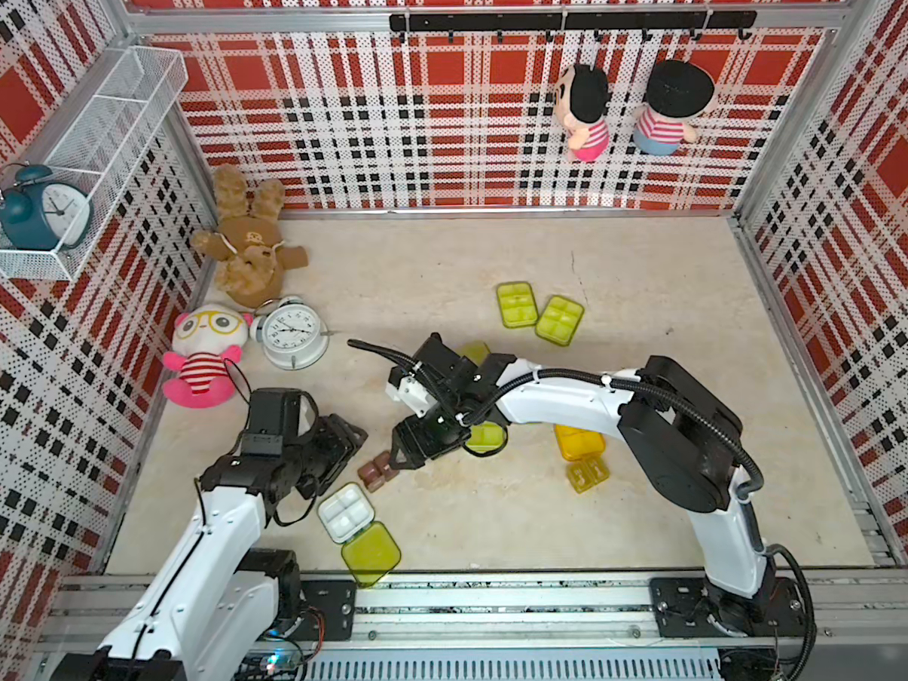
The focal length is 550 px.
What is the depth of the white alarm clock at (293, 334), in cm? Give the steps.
Edge pixels: (293, 298), (293, 370)
True size ≈ 13.7 cm
Size in pixels = 370 - 298 = 72 px
Distance = focal length * true size / size in pixels = 550 * 13.7 / 72 = 104.7 cm
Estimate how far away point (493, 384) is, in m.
0.658
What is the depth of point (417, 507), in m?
0.848
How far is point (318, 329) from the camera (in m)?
0.995
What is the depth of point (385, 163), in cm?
119.6
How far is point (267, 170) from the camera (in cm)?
119.7
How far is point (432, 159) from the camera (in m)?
1.197
